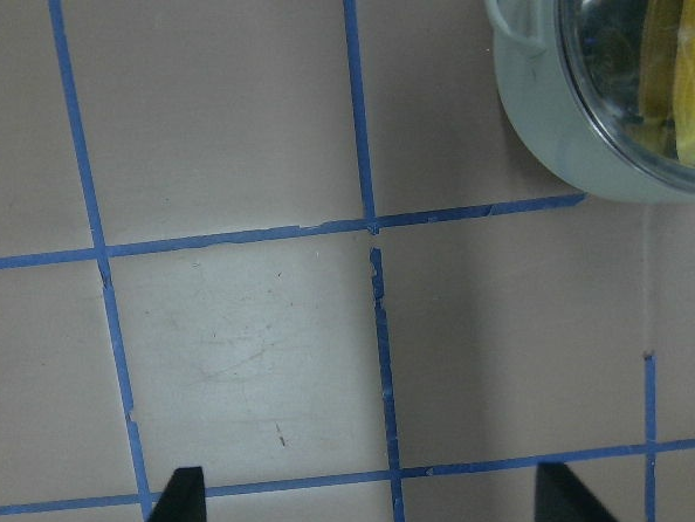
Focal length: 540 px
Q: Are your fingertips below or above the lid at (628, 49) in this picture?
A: below
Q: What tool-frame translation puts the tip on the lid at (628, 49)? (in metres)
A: right by 0.214, up by 0.204, forward by 0.261
